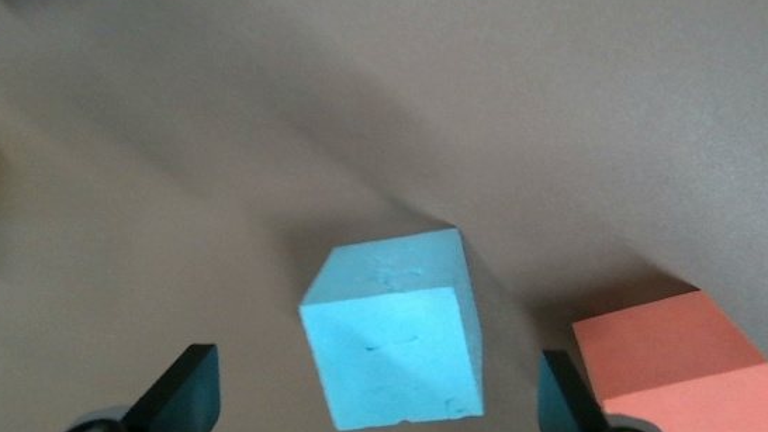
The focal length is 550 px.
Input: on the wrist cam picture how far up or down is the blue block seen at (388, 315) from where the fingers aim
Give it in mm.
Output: Up 3 mm
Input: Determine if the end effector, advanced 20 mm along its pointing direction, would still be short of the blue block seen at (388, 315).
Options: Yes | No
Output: Yes
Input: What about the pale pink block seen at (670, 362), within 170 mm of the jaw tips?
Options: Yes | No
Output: Yes
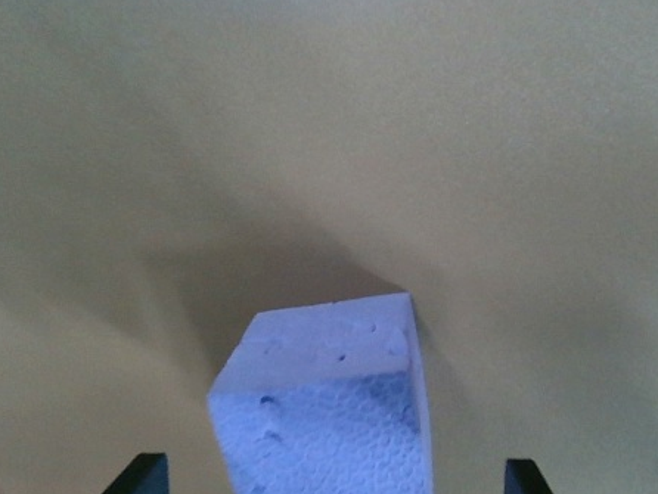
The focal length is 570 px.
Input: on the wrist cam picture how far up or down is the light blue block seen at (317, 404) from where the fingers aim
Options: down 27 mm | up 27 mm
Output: up 27 mm
